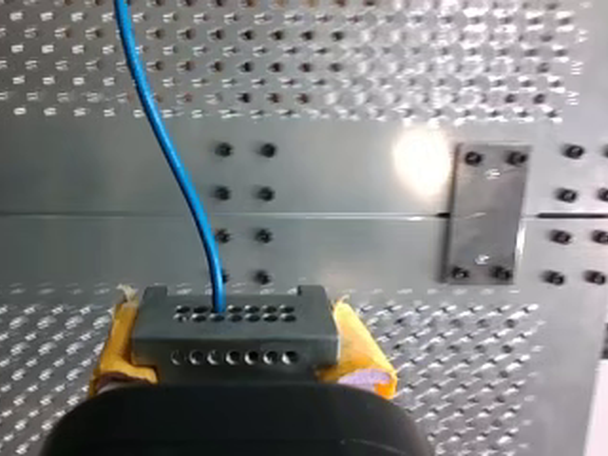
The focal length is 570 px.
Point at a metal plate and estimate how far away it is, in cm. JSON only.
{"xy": [489, 215], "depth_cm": 40.0}
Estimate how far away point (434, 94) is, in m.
0.387
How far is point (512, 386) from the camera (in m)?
0.432
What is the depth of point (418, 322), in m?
0.420
